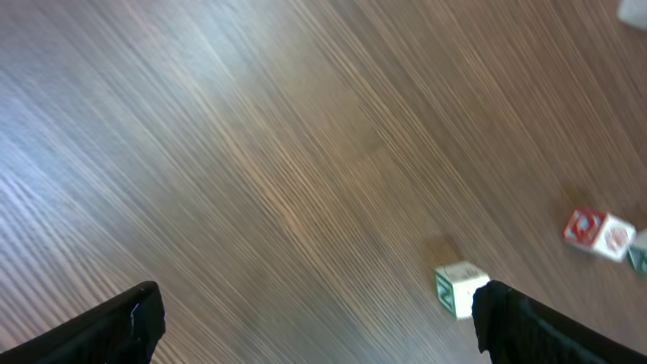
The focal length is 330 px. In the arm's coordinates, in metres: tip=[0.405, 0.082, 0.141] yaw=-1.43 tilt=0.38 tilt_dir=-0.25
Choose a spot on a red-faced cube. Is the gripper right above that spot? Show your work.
Red-faced cube: pixel (592, 231)
Going straight down, the gripper lands at: (292, 206)
Error right in the picture ≈ 0.238 m
Error up in the picture ≈ -0.020 m
Picture right, in the arm's axes = (cos(yaw), sin(yaw)) = (cos(-1.43), sin(-1.43)) = (0.140, -0.990)
Picture up, in the arm's axes = (-sin(yaw), cos(yaw)) = (0.990, 0.140)
Move = error right × picture right + error up × picture up = 0.238 × (0.140, -0.990) + (-0.020) × (0.990, 0.140) = (0.014, -0.238) m
Target = tip + move = (0.405, 0.082) + (0.014, -0.238) = (0.419, -0.156) m
Length of the move = √(0.014² + (-0.238)²) = 0.238 m
Lined up (within 0.02 m)? 0.238 ≥ 0.02, so no
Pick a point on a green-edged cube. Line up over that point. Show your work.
Green-edged cube: pixel (460, 286)
Going straight down, the gripper lands at: (292, 206)
Error right in the picture ≈ 0.124 m
Error up in the picture ≈ -0.058 m
Picture right, in the arm's axes = (cos(yaw), sin(yaw)) = (cos(-1.43), sin(-1.43)) = (0.140, -0.990)
Picture up, in the arm's axes = (-sin(yaw), cos(yaw)) = (0.990, 0.140)
Move = error right × picture right + error up × picture up = 0.124 × (0.140, -0.990) + (-0.058) × (0.990, 0.140) = (-0.040, -0.131) m
Target = tip + move = (0.405, 0.082) + (-0.040, -0.131) = (0.365, -0.049) m
Length of the move = √((-0.040)² + (-0.131)²) = 0.137 m
Already lined up (within 0.02 m)? 0.137 ≥ 0.02, so no
